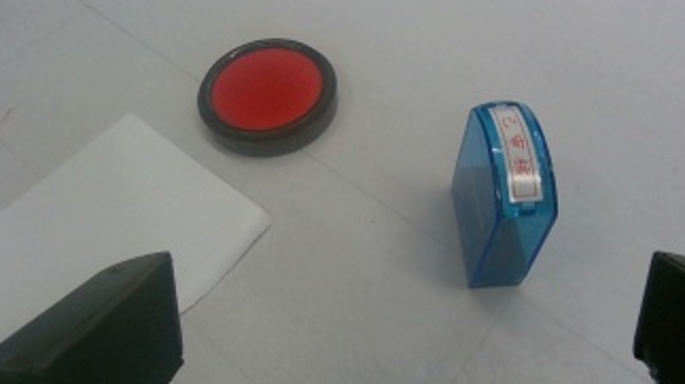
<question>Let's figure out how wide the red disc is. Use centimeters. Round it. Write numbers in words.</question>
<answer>Six centimetres</answer>
